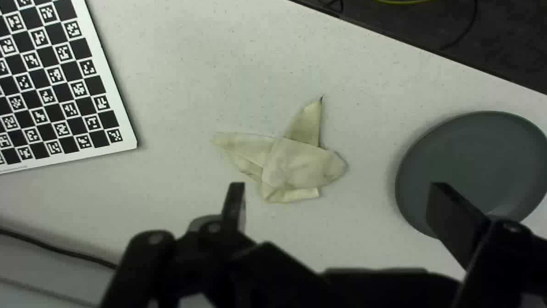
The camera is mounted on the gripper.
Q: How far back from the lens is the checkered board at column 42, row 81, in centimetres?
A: 57.0 centimetres
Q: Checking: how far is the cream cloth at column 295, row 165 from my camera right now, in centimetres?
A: 61.7 centimetres
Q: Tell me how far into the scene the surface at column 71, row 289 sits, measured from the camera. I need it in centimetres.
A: 64.5 centimetres
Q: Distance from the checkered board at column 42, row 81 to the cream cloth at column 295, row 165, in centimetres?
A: 46.0 centimetres
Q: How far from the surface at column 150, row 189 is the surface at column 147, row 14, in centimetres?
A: 32.2 centimetres
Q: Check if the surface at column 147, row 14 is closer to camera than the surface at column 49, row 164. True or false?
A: True
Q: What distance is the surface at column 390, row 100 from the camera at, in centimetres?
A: 55.5 centimetres
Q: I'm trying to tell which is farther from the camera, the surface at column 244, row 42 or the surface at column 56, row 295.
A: The surface at column 56, row 295
